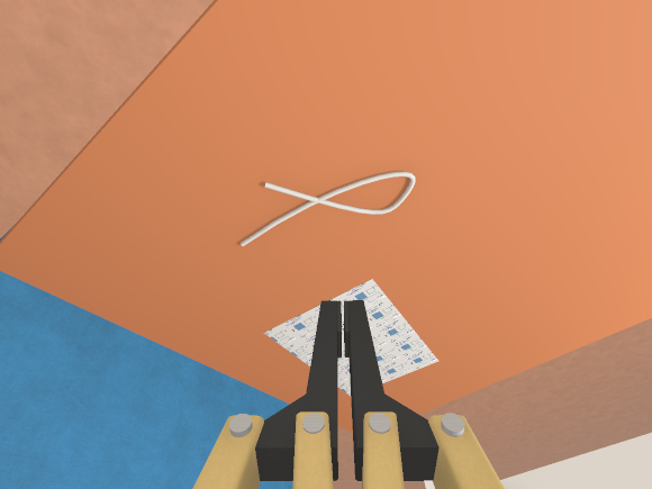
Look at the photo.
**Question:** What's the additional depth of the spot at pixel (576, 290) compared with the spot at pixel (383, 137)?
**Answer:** 202 millimetres.

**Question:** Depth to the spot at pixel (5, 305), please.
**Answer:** 557 millimetres.

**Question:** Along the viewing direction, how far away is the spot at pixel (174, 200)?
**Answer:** 411 millimetres.

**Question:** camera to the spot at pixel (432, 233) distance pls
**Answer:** 475 millimetres.

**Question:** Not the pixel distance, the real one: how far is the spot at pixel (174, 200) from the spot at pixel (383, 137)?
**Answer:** 253 millimetres.

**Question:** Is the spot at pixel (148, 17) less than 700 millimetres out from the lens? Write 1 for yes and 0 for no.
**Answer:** 0

